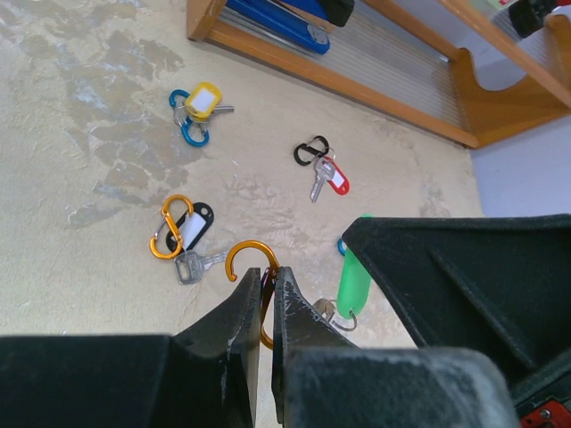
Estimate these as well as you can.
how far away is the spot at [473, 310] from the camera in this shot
11.0cm.
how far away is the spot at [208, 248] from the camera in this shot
27.8cm.
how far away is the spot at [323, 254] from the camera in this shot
34.7cm.
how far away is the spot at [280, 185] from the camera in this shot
33.6cm.
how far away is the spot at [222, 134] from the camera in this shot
31.1cm.
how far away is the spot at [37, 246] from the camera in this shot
21.2cm.
